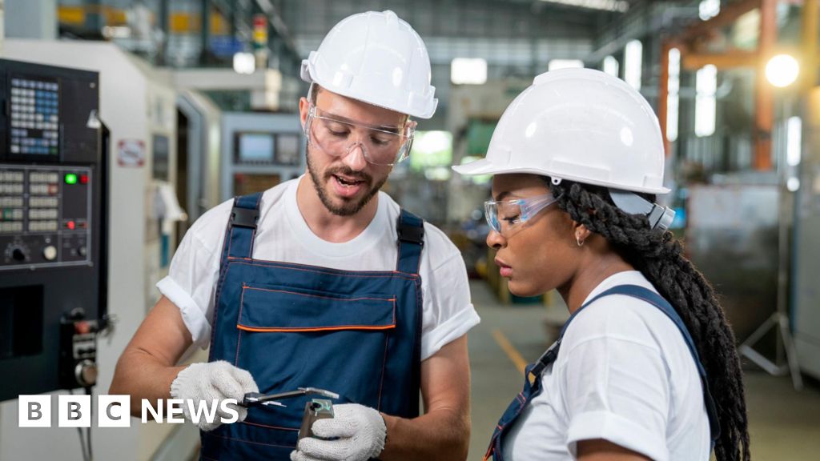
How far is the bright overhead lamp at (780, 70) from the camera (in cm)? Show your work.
Endpoints: (765, 70), (799, 70)
Actual span ~ 26.5 cm
Span in the image = 799 - 765 = 34 px
Focal length ~ 770 px
Depth = focal length * actual span / span in the image = 770 * 26.5 / 34 = 600.1 cm
